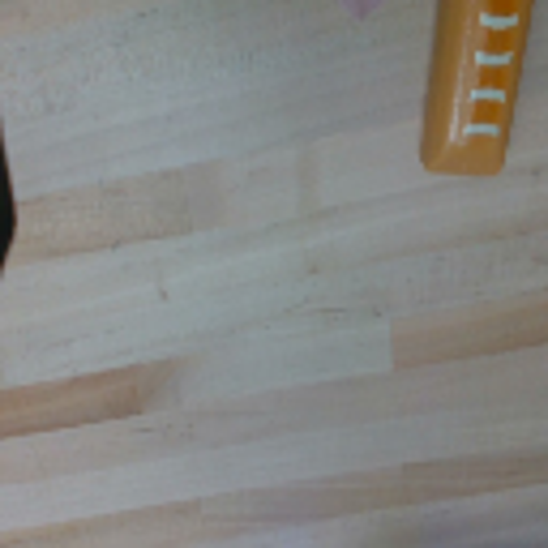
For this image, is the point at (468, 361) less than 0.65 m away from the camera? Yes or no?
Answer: Yes.
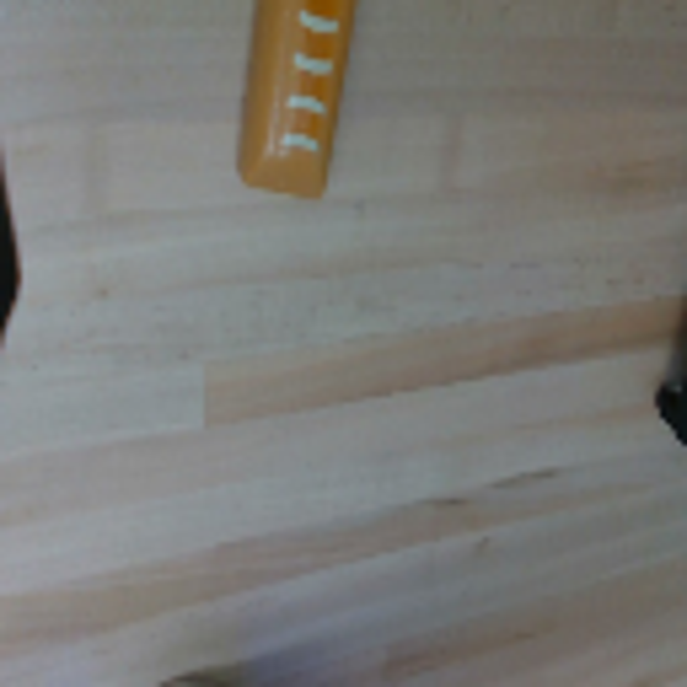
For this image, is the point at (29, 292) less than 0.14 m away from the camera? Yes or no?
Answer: No.
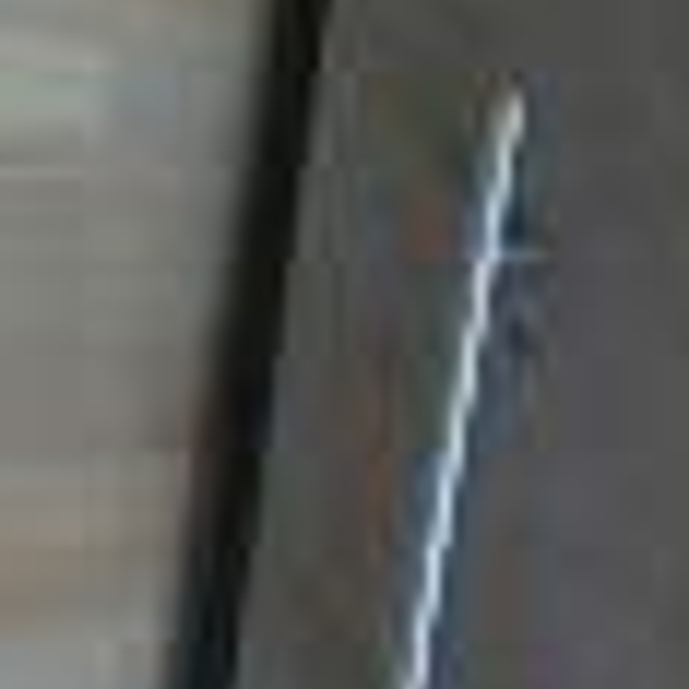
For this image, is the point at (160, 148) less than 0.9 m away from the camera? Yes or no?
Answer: Yes.
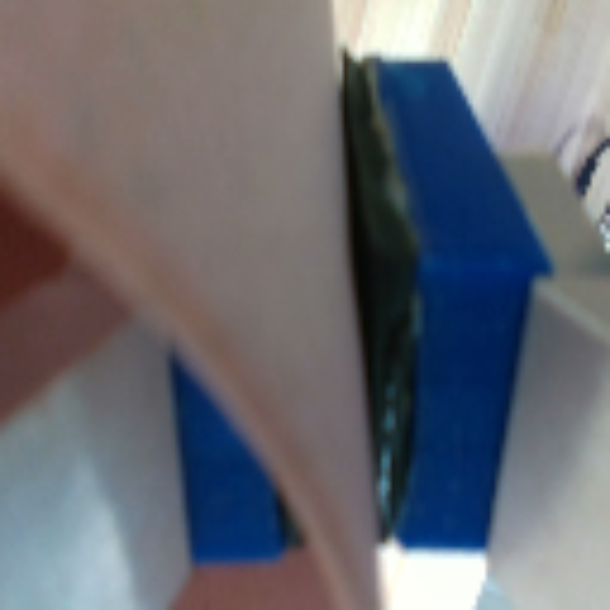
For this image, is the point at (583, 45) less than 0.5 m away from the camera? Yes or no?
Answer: No.
